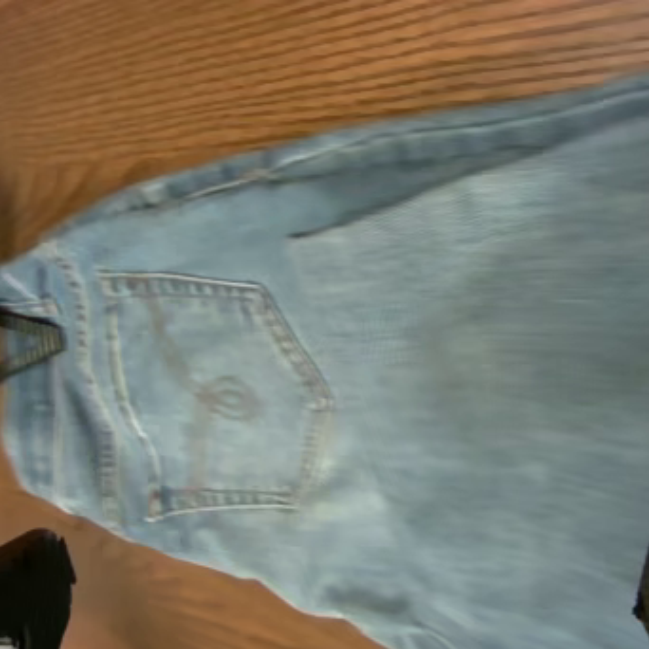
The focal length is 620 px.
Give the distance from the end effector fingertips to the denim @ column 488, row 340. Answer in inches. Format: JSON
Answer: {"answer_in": 5.6}
